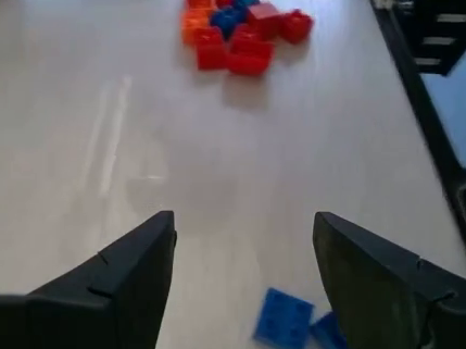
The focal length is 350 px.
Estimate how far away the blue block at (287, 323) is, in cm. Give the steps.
True size: about 3.0 cm
Endpoints: (260, 315), (306, 329)
Apparent size = sqrt((306 - 260)^2 + (329 - 315)^2) = 48 px
Depth = focal length * true size / apparent size = 350 * 3.0 / 48 = 21.9 cm
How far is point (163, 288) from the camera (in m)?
0.09
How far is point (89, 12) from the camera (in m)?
0.45
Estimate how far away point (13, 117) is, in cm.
34.5
